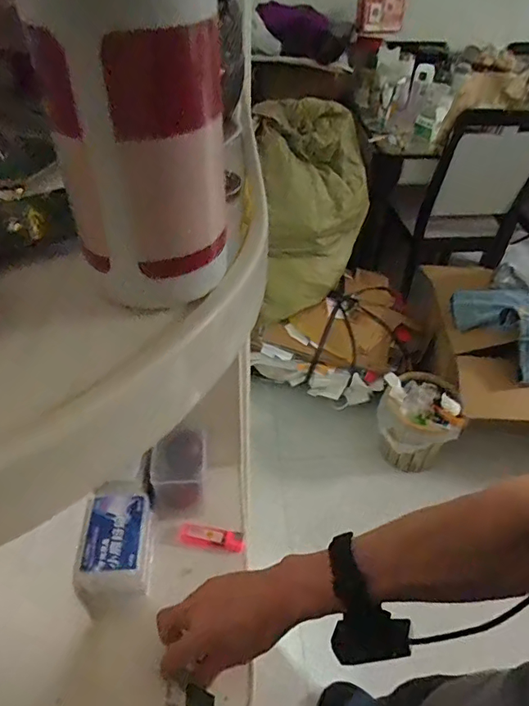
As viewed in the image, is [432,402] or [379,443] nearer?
[432,402]

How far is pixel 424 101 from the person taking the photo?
1.876 meters

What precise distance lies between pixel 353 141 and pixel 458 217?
0.680 m

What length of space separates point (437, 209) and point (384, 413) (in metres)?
1.025

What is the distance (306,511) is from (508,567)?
1262mm

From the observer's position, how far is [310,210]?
1.596 metres

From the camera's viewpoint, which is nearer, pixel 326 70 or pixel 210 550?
pixel 210 550

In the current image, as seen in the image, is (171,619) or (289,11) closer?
(171,619)

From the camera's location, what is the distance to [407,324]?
195.4cm

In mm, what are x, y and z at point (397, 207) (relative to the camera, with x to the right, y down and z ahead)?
(562, -614, 2062)

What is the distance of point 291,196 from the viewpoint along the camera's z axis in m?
1.568

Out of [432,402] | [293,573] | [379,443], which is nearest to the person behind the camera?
[293,573]

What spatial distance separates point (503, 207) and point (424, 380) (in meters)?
0.989

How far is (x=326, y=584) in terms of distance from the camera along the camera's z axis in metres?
0.454

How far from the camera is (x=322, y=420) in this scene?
1851mm

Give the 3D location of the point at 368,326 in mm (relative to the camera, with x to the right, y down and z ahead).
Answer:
(399, -102, 1880)

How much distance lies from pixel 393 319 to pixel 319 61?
1093 mm

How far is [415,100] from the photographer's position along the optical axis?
6.201 feet

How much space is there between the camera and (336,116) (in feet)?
5.287

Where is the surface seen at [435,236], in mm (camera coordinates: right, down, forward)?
(764, -522, 2185)

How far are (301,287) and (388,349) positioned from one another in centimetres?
42.1

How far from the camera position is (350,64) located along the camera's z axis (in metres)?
1.981

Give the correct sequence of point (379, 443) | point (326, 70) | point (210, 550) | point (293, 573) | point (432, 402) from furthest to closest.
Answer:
point (326, 70)
point (379, 443)
point (432, 402)
point (210, 550)
point (293, 573)
